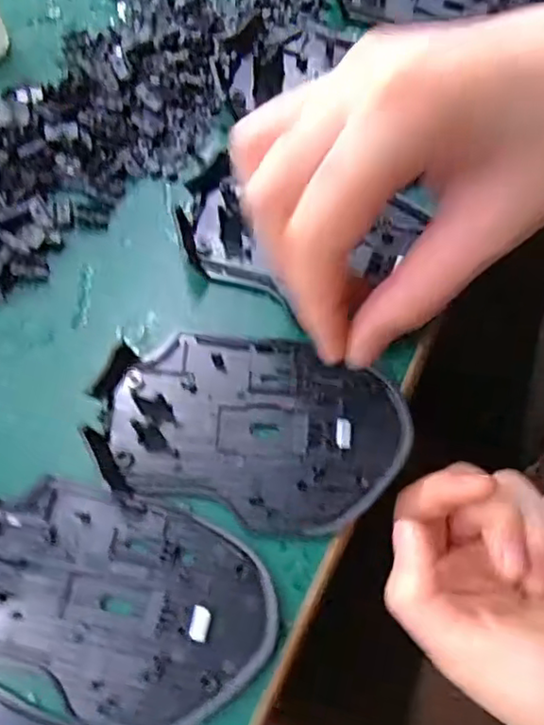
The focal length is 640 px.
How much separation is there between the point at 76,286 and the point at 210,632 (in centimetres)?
14.8

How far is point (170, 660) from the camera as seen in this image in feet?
0.679

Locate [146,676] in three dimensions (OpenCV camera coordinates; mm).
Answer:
(-42, 105, 205)

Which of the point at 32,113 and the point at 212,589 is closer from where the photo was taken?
the point at 212,589

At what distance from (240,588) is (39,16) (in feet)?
0.944

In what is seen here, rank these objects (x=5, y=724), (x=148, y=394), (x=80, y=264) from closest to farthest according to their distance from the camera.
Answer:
(x=5, y=724)
(x=148, y=394)
(x=80, y=264)

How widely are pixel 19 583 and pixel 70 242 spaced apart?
140 mm

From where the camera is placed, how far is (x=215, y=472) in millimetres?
234

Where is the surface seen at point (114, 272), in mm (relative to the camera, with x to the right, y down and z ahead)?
(-65, -37, 273)

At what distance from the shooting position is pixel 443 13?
331mm

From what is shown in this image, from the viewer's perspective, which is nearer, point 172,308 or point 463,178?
point 463,178

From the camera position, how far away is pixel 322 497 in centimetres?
23.0

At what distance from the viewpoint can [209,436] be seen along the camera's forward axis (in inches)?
9.41

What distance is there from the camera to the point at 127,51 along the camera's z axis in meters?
0.306

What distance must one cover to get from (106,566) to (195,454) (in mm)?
51

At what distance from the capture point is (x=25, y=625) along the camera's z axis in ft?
0.698

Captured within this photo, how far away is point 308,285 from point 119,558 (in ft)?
0.384

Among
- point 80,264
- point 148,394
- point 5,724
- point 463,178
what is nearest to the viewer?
point 463,178

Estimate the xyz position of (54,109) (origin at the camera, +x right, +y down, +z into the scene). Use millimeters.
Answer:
(-94, -108, 292)

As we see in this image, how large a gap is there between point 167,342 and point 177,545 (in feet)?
0.266

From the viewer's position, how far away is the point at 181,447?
23.7 centimetres

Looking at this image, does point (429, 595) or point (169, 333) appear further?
point (169, 333)

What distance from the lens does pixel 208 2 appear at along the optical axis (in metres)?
0.330
